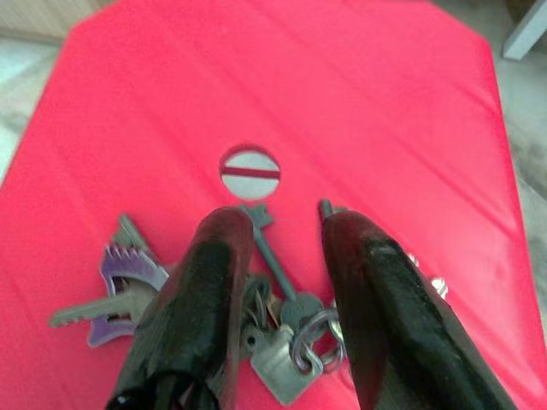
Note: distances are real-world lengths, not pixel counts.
I'd like to know the distance between the point at (155, 50) and the point at (509, 258). Round it. Reply in plain English.
Answer: The Euclidean distance from the point at (155, 50) to the point at (509, 258) measures 22 cm.
Depth check: which is nearer the camera, the point at (254, 215) or the point at (167, 62)? Reply in plain English.
Answer: Weighing the point at (254, 215) against the point at (167, 62) for camera distance, the nearer is the point at (254, 215).
Can you tell if the point at (295, 199) is closer to the camera than the point at (155, 50)? Reply YES or NO.
Answer: YES
